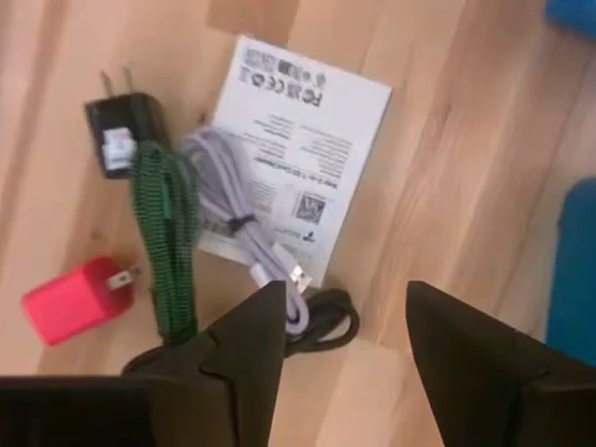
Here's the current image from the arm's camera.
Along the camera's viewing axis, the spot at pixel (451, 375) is 8.0 cm out.
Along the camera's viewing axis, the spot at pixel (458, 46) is 22.3 cm out.
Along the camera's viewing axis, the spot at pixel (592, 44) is 21.9 cm out.
